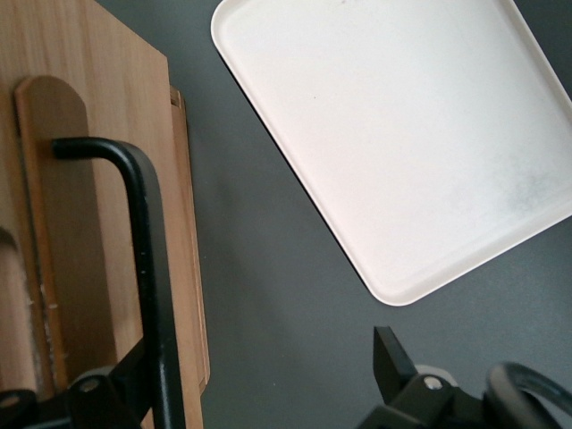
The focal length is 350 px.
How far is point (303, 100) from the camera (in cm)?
36.9
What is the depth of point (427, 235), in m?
0.38
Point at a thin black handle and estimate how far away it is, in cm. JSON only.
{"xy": [136, 169], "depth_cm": 11.5}
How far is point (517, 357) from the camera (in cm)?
38.2
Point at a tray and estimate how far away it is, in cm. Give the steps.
Location: (417, 115)
Endpoints: (293, 167), (530, 31)
Apparent size = √((530 - 293)² + (167 - 31)²) = 273 px
Physical size ≈ 27.2 cm
Depth = focal length · physical size / apparent size = 350 · 27.2 / 273 = 34.9 cm
